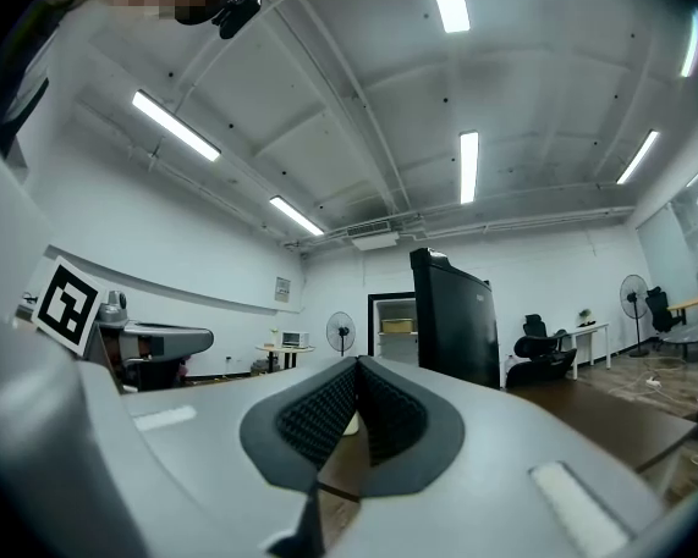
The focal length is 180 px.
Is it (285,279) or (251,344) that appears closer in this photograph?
(251,344)

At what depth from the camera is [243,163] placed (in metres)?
2.041

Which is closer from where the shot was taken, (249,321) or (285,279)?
(249,321)

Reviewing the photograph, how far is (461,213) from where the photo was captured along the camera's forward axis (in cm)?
311.9

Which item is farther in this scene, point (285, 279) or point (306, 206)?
point (285, 279)

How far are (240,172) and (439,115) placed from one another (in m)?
2.947

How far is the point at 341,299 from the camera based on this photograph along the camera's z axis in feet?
13.557

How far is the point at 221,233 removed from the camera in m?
2.951

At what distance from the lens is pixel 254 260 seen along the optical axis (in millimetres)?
3544

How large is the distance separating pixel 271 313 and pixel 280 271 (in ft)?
3.099

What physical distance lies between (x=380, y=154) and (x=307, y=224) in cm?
158.1

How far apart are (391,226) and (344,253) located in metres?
1.408

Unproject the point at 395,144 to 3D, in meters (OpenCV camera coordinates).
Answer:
(0.644, -1.914, 2.208)

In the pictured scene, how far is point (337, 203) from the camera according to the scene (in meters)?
3.352

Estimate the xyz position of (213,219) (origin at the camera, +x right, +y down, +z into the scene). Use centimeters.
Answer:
(-242.2, -103.1, 279.8)

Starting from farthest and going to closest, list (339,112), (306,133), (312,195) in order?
1. (312,195)
2. (306,133)
3. (339,112)

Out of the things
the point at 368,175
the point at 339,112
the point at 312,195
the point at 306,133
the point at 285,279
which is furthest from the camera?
the point at 285,279

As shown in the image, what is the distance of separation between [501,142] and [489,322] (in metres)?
3.240

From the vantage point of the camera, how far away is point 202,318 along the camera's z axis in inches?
104.32

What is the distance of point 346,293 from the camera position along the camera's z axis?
411.8 cm

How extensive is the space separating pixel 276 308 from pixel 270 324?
1.212 feet

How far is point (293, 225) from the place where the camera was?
3769 mm

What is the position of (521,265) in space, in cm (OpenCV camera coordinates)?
(315.4, -21.2, 260.1)
